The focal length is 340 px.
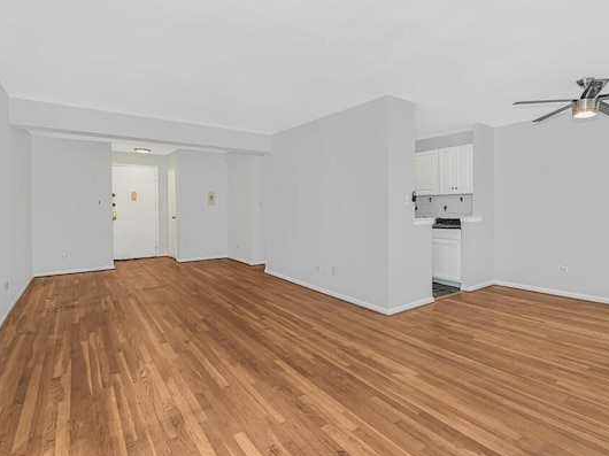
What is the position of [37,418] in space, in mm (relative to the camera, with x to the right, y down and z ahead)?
(-1580, 1128, 2212)

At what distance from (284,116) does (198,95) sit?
1304 mm

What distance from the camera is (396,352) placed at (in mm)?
2970

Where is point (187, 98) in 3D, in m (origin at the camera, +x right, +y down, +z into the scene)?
(-1.36, -1.54, 4.06)

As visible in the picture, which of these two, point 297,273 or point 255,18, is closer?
point 255,18

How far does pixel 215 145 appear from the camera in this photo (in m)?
5.50

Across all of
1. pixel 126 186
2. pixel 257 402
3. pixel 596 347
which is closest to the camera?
pixel 257 402

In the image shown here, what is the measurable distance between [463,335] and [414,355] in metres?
0.73

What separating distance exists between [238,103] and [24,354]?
3.28 meters

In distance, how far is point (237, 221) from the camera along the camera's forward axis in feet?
26.6

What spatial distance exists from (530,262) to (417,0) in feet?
14.6

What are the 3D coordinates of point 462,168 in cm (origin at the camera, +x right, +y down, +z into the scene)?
(259, -98, 534)

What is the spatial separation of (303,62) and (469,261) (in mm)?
3806

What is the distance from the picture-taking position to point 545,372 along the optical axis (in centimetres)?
253

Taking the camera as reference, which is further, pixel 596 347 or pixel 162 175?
pixel 162 175

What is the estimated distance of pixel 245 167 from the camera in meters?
7.67

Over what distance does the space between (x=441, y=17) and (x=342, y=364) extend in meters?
2.67

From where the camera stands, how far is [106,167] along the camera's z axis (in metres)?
6.95

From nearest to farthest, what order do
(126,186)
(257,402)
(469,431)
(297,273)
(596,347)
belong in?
(469,431) < (257,402) < (596,347) < (297,273) < (126,186)

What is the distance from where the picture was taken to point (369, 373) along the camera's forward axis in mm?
2610

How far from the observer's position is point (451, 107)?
4.25m

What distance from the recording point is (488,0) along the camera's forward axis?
6.51 feet

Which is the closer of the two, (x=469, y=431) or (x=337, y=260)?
(x=469, y=431)
